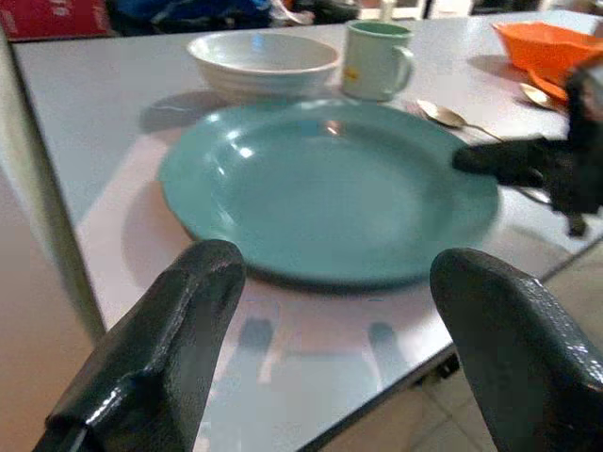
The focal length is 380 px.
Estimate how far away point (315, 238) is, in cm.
24.9
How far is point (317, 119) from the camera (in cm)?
36.4
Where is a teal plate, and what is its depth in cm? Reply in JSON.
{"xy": [334, 190], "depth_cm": 29.1}
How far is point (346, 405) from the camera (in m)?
0.174
